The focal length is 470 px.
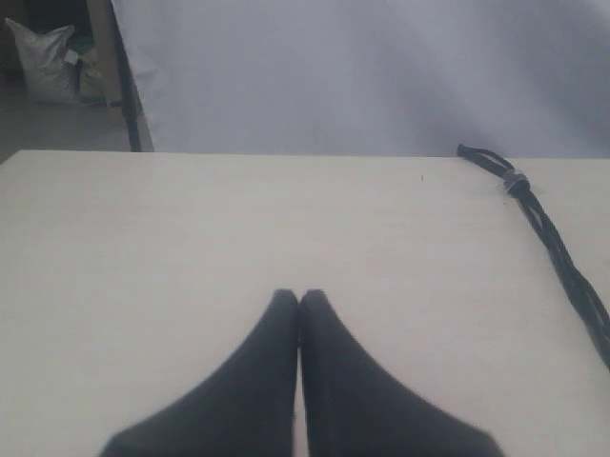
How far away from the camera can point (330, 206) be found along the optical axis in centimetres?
57.9

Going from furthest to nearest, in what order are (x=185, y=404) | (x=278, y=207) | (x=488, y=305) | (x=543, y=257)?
(x=278, y=207), (x=543, y=257), (x=488, y=305), (x=185, y=404)

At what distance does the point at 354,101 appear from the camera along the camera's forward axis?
3.079 ft

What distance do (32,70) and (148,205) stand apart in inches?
117.46

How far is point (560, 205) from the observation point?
23.56 inches

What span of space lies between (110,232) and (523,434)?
42.2 centimetres

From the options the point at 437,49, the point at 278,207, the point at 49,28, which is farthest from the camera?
the point at 49,28

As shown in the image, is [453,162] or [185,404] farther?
[453,162]

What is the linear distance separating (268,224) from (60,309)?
224mm

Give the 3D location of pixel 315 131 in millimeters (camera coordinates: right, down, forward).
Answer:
(27, -156, 966)

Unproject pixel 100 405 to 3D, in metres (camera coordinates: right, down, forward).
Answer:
(-0.137, 0.134, 0.321)

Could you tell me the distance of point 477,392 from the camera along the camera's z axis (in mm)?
339

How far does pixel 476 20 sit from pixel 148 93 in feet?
2.165

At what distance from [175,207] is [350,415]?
1.731ft

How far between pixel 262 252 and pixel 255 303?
78 millimetres

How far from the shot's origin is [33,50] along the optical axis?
9.574 feet

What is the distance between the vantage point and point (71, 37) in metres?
3.081

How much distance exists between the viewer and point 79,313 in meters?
0.398

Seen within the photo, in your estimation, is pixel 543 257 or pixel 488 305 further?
pixel 543 257

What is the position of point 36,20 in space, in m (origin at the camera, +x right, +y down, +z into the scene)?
(-1.743, -1.225, 3.102)

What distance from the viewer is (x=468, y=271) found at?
1.528ft

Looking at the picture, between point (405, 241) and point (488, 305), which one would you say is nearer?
point (488, 305)

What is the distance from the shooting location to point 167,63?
93.8cm
